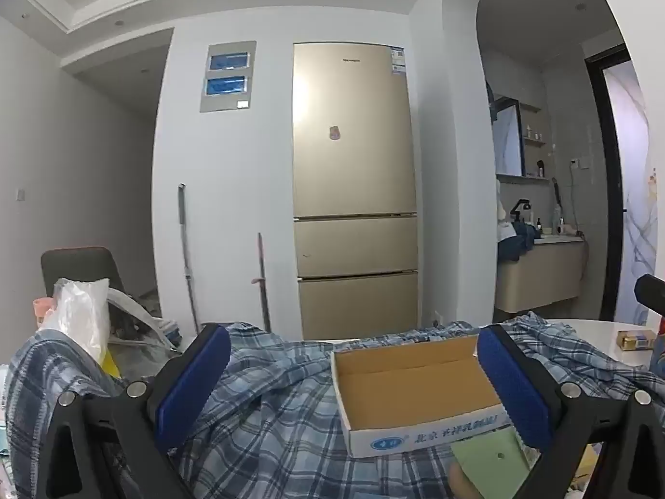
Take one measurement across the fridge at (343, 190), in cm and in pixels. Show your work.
Real size ≈ 52.2 cm
Edges: (293, 192), (415, 188)
Size in the image = √((415 − 293)² + (192 − 188)²) = 122 px
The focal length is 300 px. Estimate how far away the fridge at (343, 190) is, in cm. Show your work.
Distance = focal length × real size ÷ size in the image = 300 × 52.2 ÷ 122 = 128.4 cm
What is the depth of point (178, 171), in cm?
154.4
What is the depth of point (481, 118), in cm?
138.7
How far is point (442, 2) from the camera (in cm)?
123.3
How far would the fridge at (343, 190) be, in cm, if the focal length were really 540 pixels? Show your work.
Distance = focal length × real size ÷ size in the image = 540 × 52.2 ÷ 122 = 231.0 cm
